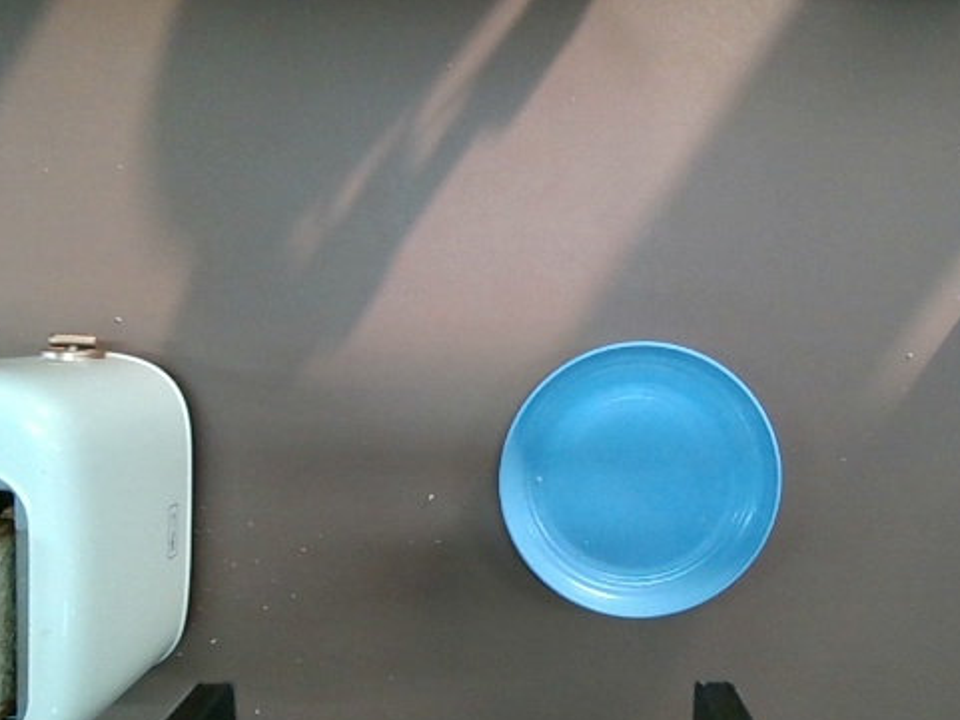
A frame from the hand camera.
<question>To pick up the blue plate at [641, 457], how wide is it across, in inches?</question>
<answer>roughly 7.8 in</answer>
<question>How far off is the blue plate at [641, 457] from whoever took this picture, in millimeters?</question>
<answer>I'd say 562 mm.</answer>
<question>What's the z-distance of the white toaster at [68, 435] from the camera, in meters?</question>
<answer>Its depth is about 0.413 m.</answer>
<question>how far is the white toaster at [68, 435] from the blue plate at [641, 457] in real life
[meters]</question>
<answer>0.364 m or so.</answer>
